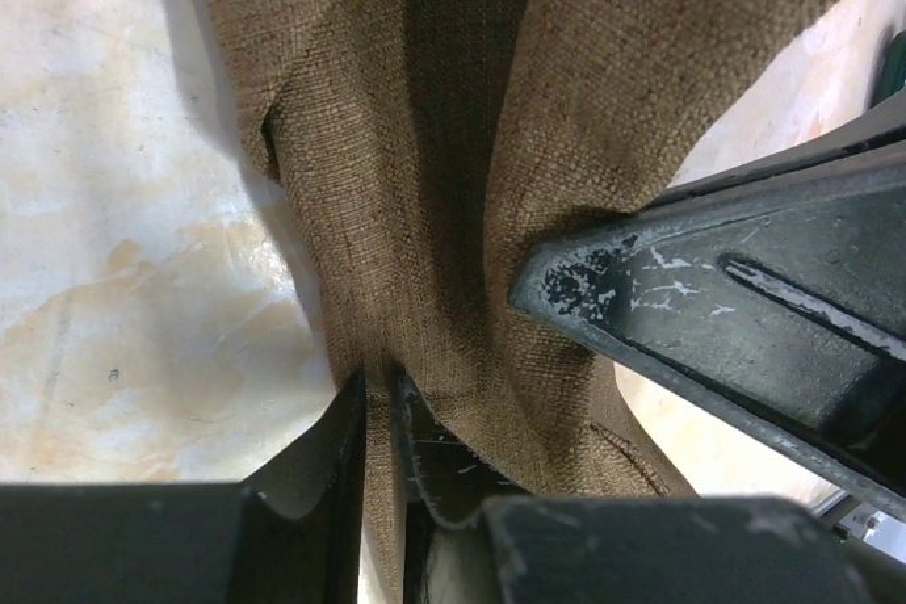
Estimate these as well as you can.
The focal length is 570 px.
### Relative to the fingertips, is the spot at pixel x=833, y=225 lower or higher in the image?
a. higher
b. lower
a.

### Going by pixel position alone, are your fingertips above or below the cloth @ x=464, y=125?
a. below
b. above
a.

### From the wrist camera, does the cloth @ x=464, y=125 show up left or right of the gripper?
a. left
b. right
b.

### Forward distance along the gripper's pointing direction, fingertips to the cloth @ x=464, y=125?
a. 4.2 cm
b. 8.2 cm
a.

